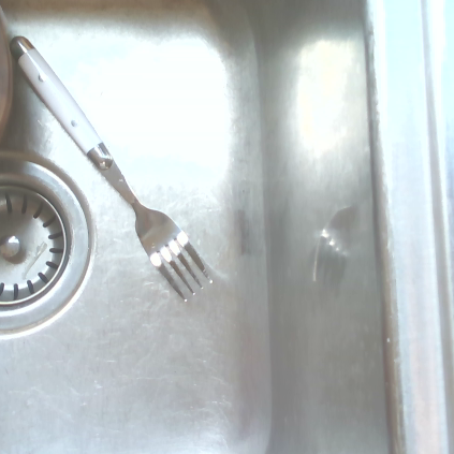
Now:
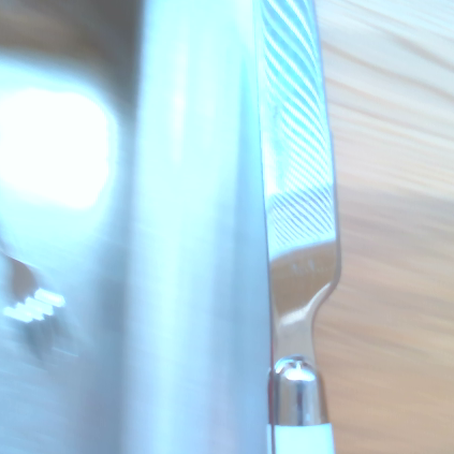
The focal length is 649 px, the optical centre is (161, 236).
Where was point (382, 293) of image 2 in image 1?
out of view
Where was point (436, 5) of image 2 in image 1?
out of view
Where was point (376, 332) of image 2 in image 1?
out of view
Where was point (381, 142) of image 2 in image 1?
out of view
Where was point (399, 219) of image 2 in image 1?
out of view
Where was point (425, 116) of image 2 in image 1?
out of view
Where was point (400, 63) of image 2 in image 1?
out of view
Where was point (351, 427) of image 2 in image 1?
out of view
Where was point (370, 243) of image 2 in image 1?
out of view
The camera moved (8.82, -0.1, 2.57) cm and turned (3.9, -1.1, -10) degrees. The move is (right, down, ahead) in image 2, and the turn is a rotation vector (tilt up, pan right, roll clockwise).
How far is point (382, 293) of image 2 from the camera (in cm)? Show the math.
In image 1: out of view, so can't triangulate
Estimated depth ≈ 18.4 cm
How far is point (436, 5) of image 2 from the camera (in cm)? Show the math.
In image 1: out of view, so can't triangulate
Estimated depth ≈ 19.4 cm
